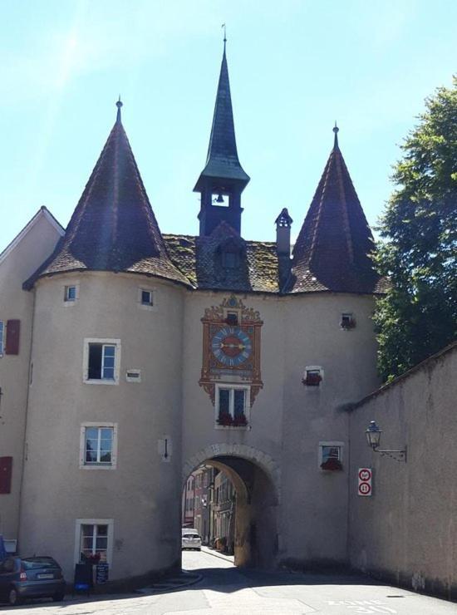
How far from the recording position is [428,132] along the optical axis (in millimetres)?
32875

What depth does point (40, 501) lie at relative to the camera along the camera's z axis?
102 feet

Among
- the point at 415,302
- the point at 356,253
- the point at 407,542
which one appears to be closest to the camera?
the point at 407,542

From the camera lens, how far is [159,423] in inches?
1280

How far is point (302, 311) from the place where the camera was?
35344mm

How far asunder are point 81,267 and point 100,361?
133 inches

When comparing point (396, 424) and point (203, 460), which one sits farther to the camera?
point (203, 460)

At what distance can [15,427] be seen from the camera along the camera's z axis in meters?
33.3

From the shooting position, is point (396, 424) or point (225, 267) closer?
point (396, 424)

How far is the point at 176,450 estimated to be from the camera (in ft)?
109

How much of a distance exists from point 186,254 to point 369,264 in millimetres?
7303

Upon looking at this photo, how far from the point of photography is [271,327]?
3538 cm

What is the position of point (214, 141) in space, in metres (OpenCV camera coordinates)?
(-0.67, -8.12, 45.06)

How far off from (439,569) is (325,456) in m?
12.7

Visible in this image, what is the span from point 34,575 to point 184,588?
4.93m

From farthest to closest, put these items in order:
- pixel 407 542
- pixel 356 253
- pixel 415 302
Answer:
pixel 356 253 → pixel 415 302 → pixel 407 542

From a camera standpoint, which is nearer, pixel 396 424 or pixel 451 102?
pixel 396 424

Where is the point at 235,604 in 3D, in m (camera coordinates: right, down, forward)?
(0.16, 6.57, 20.36)

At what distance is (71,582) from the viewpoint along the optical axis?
98.0 feet

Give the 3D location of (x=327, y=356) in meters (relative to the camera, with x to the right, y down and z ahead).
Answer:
(3.75, 1.84, 34.75)

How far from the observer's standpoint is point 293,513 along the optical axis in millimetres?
33750

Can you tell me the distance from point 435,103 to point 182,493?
16.8 meters

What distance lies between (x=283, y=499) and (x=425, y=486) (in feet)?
37.5
